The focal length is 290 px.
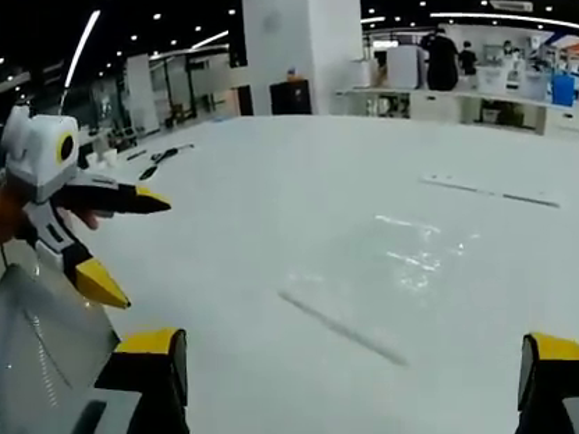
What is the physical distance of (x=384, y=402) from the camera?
0.661 ft

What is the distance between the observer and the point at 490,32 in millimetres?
3962

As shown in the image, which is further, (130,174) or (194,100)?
(194,100)

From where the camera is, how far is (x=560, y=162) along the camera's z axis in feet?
1.750

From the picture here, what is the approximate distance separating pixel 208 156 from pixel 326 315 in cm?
83.5

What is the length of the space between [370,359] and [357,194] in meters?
0.364

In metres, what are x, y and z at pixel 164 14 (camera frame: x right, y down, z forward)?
(-2.434, -3.409, 3.956)

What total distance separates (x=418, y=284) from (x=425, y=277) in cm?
1.6

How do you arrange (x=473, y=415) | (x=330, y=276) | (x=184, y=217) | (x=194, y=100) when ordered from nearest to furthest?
(x=473, y=415) < (x=330, y=276) < (x=184, y=217) < (x=194, y=100)

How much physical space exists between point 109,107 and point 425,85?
6.033 metres

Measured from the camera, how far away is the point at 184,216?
1.946 ft

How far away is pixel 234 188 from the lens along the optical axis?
68.6 centimetres

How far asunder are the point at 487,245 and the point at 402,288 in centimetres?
15.1

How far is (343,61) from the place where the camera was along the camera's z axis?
267.4 centimetres

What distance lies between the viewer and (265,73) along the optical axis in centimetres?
293.4

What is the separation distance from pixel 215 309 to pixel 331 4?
3027 millimetres

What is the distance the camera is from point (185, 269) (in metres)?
0.427

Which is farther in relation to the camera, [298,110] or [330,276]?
[298,110]

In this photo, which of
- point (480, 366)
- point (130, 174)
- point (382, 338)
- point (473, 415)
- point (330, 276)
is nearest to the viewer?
point (473, 415)

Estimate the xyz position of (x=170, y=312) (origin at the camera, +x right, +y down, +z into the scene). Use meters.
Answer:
(-0.158, 0.122, 0.347)

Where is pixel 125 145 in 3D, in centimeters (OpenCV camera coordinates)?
(-342.7, -134.8, 524.3)

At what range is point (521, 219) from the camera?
370mm

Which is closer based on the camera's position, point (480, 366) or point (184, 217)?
point (480, 366)
